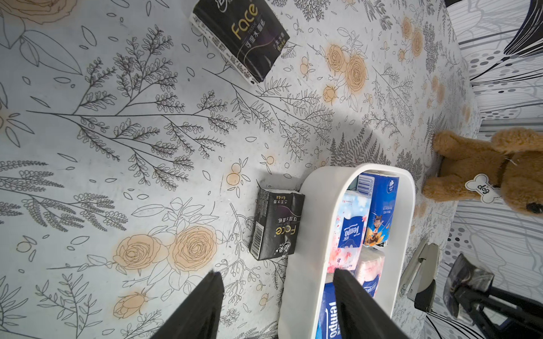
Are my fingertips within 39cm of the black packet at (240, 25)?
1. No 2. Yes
2
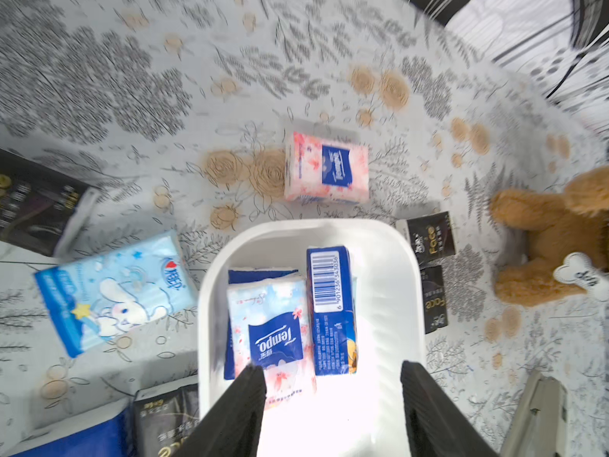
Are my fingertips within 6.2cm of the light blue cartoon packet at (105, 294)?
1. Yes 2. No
2
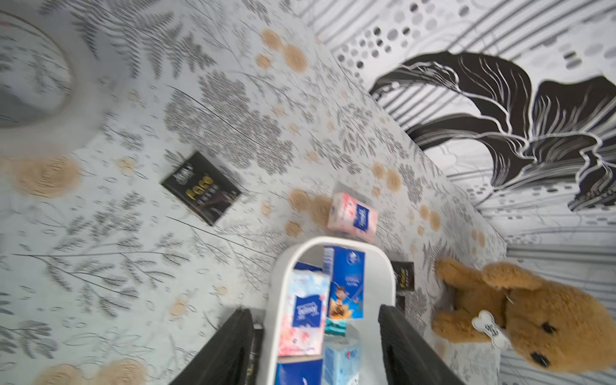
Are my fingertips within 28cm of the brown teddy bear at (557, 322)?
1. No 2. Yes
1
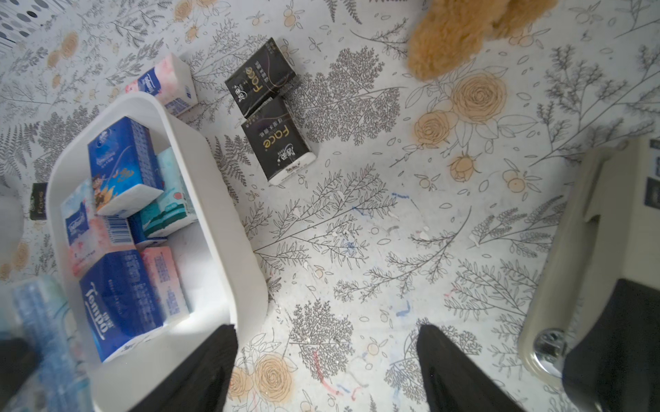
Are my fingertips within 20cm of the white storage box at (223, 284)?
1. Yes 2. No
1
